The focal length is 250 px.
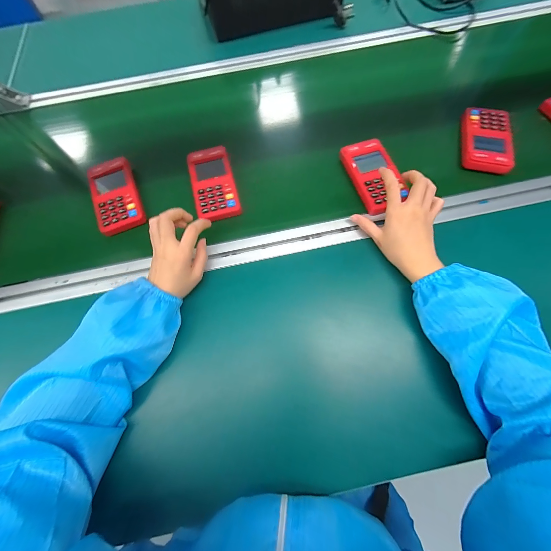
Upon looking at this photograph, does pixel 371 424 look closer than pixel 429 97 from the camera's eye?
Yes

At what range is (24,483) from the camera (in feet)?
0.742

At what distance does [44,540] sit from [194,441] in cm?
16.2

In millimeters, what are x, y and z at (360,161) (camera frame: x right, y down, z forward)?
(142, -190, 413)

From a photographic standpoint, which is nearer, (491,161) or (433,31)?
(491,161)

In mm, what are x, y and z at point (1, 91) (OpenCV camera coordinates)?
(-523, -350, 473)

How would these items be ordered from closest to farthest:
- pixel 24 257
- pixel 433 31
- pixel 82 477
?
pixel 82 477, pixel 24 257, pixel 433 31

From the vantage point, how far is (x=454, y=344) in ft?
0.931

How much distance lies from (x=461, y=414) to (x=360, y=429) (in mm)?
144

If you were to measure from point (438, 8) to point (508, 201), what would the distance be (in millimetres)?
516

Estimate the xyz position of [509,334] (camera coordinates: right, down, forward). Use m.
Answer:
(0.258, 0.065, 0.273)

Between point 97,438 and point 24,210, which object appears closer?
point 97,438

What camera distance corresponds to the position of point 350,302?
40.5 cm

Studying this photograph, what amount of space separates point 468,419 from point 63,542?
16.28 inches

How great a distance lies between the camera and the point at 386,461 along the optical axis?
0.355 m

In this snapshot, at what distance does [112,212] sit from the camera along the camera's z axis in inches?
15.83

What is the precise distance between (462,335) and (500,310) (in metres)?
0.045

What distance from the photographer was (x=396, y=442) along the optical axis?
0.356 metres

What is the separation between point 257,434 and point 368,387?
18.8cm

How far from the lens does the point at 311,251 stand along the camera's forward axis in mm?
400

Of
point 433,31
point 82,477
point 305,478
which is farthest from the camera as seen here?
point 433,31

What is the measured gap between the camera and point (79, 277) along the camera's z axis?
1.254ft

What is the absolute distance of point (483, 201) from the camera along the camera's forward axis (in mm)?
404
